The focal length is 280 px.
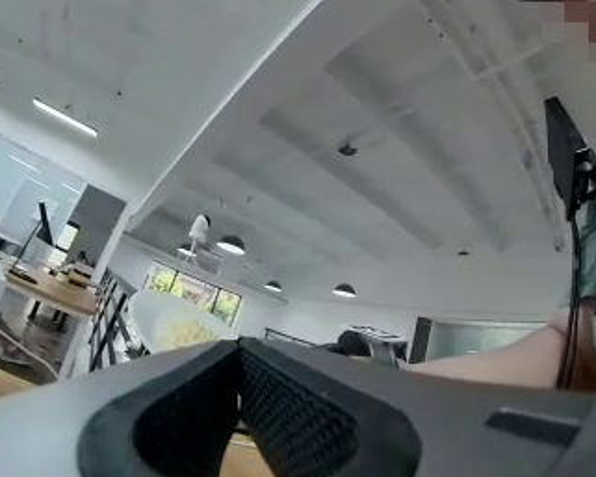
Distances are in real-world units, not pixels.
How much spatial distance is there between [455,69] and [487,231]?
3671mm

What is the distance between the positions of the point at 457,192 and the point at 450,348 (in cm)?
431.2

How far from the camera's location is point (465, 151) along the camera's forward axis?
3.41 meters

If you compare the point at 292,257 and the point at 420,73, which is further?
the point at 292,257

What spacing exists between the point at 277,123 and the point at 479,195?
3.33 metres

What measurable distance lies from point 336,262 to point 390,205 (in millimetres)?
3188

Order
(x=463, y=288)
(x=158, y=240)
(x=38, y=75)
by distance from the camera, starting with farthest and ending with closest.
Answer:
1. (x=158, y=240)
2. (x=463, y=288)
3. (x=38, y=75)

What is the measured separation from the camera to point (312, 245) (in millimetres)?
7661

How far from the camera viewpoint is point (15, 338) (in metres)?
1.46

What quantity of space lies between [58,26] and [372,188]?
5.65 m

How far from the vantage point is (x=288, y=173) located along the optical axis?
4995mm

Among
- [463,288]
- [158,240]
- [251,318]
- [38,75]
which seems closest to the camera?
[38,75]

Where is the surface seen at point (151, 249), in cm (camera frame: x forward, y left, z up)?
(690.2, 390.2, -37.9)

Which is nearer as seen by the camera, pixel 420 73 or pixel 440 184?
pixel 420 73

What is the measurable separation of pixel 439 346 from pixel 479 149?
5175mm

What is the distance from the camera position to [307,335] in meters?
7.48

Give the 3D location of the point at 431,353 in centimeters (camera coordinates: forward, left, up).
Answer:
(673.4, -331.6, -281.9)

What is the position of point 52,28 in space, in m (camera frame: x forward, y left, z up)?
(2.404, 3.444, 3.054)

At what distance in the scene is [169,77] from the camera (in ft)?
10.72

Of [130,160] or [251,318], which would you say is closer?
[130,160]

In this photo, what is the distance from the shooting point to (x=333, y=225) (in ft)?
21.43

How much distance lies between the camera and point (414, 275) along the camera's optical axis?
678.1 cm

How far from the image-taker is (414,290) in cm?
667.4
